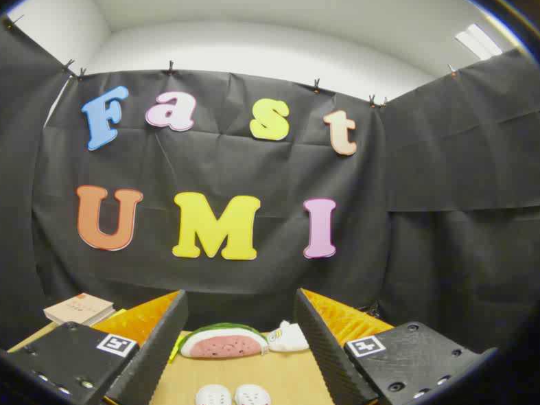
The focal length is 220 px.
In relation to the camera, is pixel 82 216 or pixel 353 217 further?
pixel 353 217

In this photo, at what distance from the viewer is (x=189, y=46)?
37.54 inches

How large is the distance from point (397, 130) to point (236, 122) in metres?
0.897

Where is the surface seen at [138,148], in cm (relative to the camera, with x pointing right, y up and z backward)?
(-55.9, 26.5, -80.4)

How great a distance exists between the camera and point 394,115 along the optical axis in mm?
1043

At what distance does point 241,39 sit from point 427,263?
1.893m

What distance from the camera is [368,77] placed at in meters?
1.230

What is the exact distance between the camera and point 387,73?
1.321 meters

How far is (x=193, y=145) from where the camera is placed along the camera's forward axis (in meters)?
0.861

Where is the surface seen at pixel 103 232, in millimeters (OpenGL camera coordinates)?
(-683, -152, -721)

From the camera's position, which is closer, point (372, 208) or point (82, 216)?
point (82, 216)

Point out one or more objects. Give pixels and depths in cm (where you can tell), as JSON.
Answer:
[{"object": "book", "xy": [79, 309]}, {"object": "worktop", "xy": [284, 383]}, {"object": "watermelon-slice toy", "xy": [223, 342], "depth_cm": 53.4}]

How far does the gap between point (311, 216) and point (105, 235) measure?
898mm

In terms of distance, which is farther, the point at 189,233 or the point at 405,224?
the point at 405,224

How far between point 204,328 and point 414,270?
3.507 ft

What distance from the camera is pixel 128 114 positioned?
0.800 meters

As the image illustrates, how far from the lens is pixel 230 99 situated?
915 millimetres

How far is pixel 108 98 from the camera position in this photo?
0.772 metres
